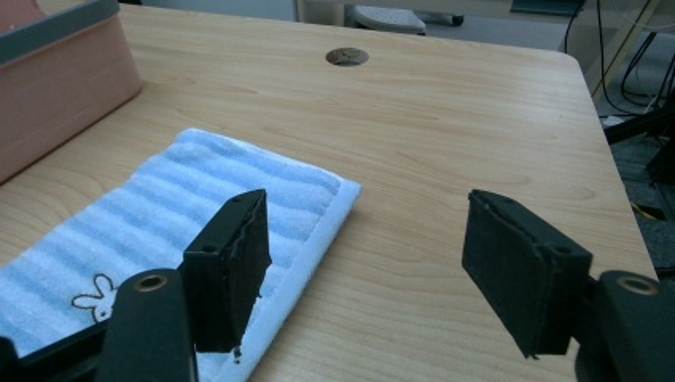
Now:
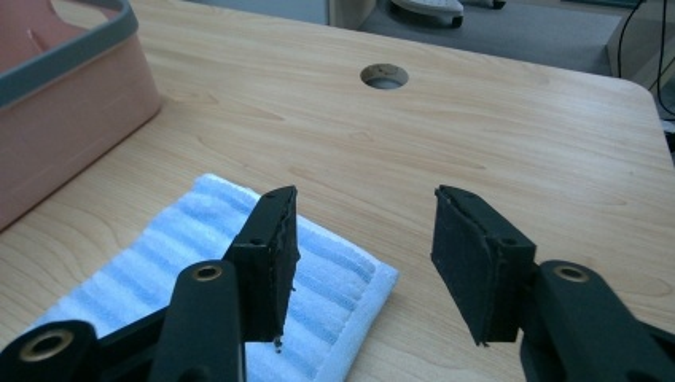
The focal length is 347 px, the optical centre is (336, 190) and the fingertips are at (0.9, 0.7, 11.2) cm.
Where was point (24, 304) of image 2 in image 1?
[15, 242]
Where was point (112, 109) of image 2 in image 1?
[97, 82]
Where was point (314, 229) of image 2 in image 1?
[286, 162]
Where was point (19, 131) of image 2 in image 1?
[12, 91]
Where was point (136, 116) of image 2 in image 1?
[119, 93]
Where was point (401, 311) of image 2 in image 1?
[367, 224]
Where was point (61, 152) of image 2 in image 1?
[49, 117]
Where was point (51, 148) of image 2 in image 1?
[41, 113]
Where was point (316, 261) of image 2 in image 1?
[289, 185]
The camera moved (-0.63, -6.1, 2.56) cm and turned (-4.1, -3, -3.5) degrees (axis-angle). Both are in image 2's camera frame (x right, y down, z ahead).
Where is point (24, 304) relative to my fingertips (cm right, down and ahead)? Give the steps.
In image 1: (15, 242)
Lens distortion: small
With the camera's turn undone = (15, 242) rotated by (4.1, 3, 3.5) degrees = (47, 197)
Parallax in y = 197 - 304 = -107 px
Pixels from centre = 197 - 190 = 7 px
Depth = (focal length * move down - pixels from centre * move ahead) / parallax = (347 * (-6.1) - 7 * 2.56) / (-107) = (-2116.7 - 17.92) / (-107) = -2134.62 / (-107) = 19.9 cm
Right of the camera = (x - centre x) * depth / focal length = (24 - 336) * 19.9 / 347 = -17.9 cm
Down from the camera = (y - centre y) * depth / focal length = (304 - 190) * 19.9 / 347 = 6.5 cm
From the fingertips = (right, down, depth) - fingertips = (-17.9, 6.5, 19.9) - (0.9, 0.7, 11.2) = (-18.8, 5.8, 8.7) cm
Between the fingers? no
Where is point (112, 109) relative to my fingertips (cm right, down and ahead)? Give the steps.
In image 1: (97, 82)
Lens distortion: small
With the camera's turn undone = (97, 82) rotated by (4.1, 3, 3.5) degrees = (125, 44)
Parallax in y = 44 - 109 = -65 px
Pixels from centre = 44 - 190 = -146 px
Depth = (focal length * move down - pixels from centre * move ahead) / parallax = (347 * (-6.1) - (-146) * 2.56) / (-65) = (-2116.7 - (-373.76)) / (-65) = -1742.94 / (-65) = 26.8 cm
Right of the camera ~ -17.5 cm
Down from the camera ~ -6.4 cm
From the fingertips = (right, down, depth) - fingertips = (-17.5, -6.4, 26.8) - (0.9, 0.7, 11.2) = (-18.4, -7.1, 15.6) cm
Between the fingers? no
